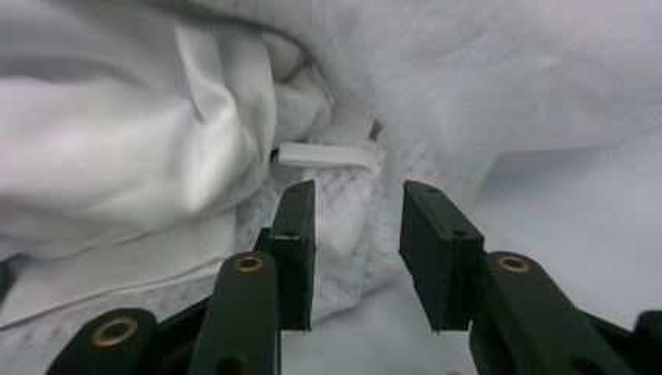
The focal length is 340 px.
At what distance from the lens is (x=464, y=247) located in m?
0.070

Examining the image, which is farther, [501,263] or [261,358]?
[501,263]

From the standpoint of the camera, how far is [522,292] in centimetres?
5.8

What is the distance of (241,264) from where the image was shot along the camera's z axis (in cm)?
6.8

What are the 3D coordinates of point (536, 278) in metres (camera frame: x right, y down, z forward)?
(0.038, 0.017, 0.062)

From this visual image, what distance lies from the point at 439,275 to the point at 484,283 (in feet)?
0.034

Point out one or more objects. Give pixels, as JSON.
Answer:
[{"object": "short flat white strap", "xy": [328, 155]}]

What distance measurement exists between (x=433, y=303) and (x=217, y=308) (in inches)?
1.89

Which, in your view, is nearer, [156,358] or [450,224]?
[156,358]

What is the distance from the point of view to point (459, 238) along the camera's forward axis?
0.070 metres

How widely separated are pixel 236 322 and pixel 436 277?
0.146ft

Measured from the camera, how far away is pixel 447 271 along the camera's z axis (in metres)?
0.072

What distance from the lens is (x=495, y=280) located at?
0.203ft

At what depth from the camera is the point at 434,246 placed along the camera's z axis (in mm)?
77

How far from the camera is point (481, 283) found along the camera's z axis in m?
0.068

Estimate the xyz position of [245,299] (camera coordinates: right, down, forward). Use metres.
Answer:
(-0.014, 0.019, 0.057)
